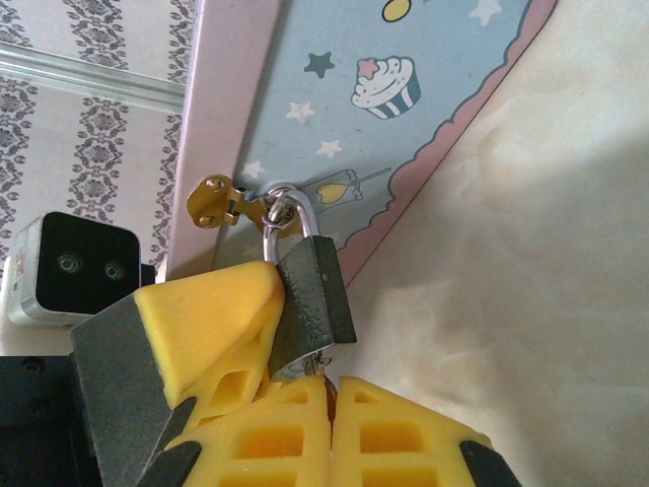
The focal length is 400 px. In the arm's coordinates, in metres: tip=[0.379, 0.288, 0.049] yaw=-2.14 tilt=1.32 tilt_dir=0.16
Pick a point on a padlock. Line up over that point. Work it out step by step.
Padlock: at (314, 299)
Going straight down, the gripper lands at: (457, 396)
Gap right in the picture ≈ 0.003 m
Gap up in the picture ≈ 0.022 m
Picture right, in the arm's axes = (cos(yaw), sin(yaw)) = (cos(-2.14), sin(-2.14)) = (-0.539, -0.842)
Picture up, in the arm's axes = (-sin(yaw), cos(yaw)) = (0.842, -0.539)
Move = gap right × picture right + gap up × picture up = 0.003 × (-0.539, -0.842) + 0.022 × (0.842, -0.539) = (0.017, -0.014) m
Target = tip + move = (0.379, 0.288) + (0.017, -0.014) = (0.396, 0.274) m
Length of the move = √(0.017² + (-0.014)²) = 0.022 m
Lined up before the move (within 0.02 m)? 0.022 ≥ 0.02, so no
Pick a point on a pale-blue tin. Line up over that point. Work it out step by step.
Pale-blue tin: at (406, 122)
Going straight down, the gripper lands at: (457, 396)
Gap right in the picture ≈ 0.018 m (measured parallel to the ground, though from here the point appears left of the landing spot)
Gap up in the picture ≈ 0.071 m
Picture right, in the arm's axes = (cos(yaw), sin(yaw)) = (cos(-2.14), sin(-2.14)) = (-0.539, -0.842)
Picture up, in the arm's axes = (-sin(yaw), cos(yaw)) = (0.842, -0.539)
Move = gap right × picture right + gap up × picture up = 0.018 × (-0.539, -0.842) + 0.071 × (0.842, -0.539) = (0.050, -0.053) m
Target = tip + move = (0.379, 0.288) + (0.050, -0.053) = (0.429, 0.235) m
Length of the move = √(0.050² + (-0.053)²) = 0.073 m
Lined up before the move (within 0.02 m)? 0.073 ≥ 0.02, so no
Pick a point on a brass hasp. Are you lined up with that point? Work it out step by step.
Brass hasp: at (218, 200)
Going straight down, the gripper lands at: (457, 396)
Gap right in the picture ≈ -0.016 m
Gap up in the picture ≈ 0.054 m
Picture right, in the arm's axes = (cos(yaw), sin(yaw)) = (cos(-2.14), sin(-2.14)) = (-0.539, -0.842)
Picture up, in the arm's axes = (-sin(yaw), cos(yaw)) = (0.842, -0.539)
Move = gap right × picture right + gap up × picture up = -0.016 × (-0.539, -0.842) + 0.054 × (0.842, -0.539) = (0.054, -0.016) m
Target = tip + move = (0.379, 0.288) + (0.054, -0.016) = (0.433, 0.272) m
Length of the move = √(0.054² + (-0.016)²) = 0.056 m
Lined up (within 0.02 m)? 0.056 ≥ 0.02, so no
